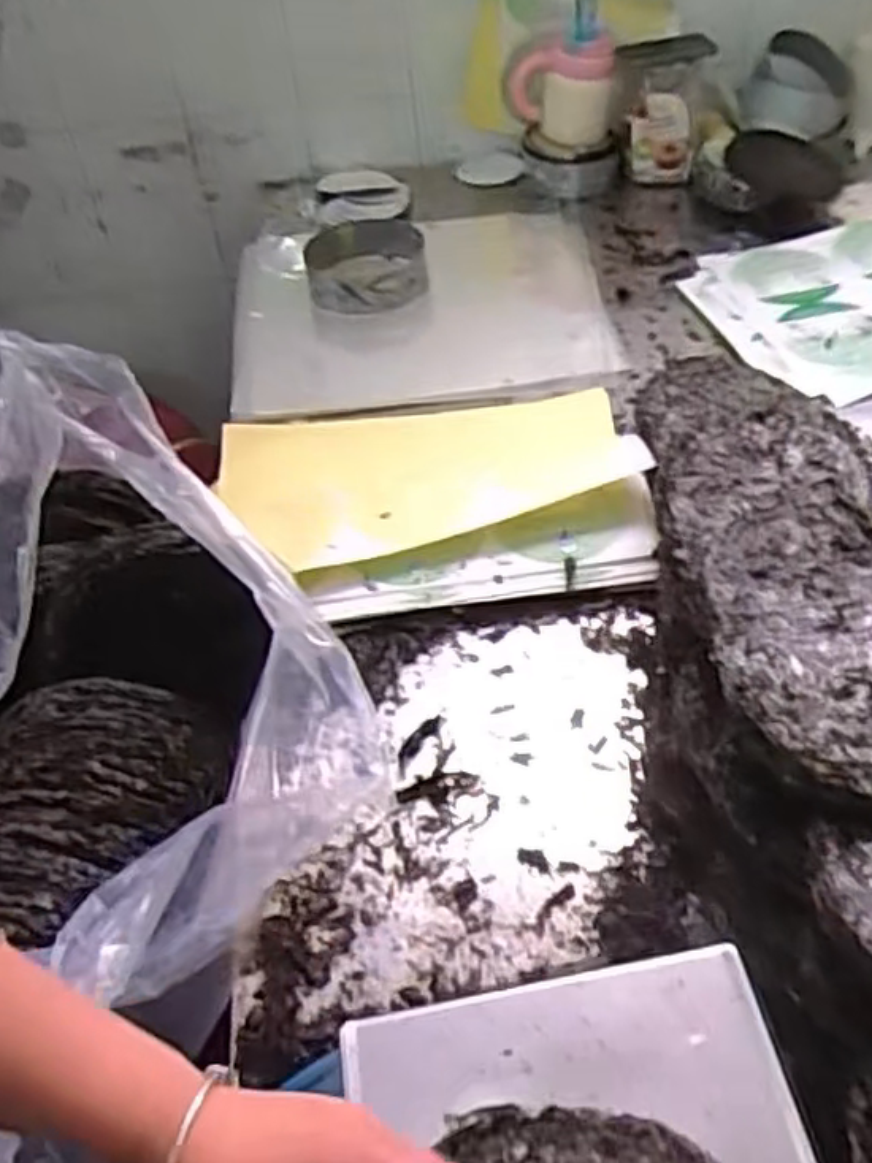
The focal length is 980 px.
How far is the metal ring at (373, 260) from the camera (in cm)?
146.9
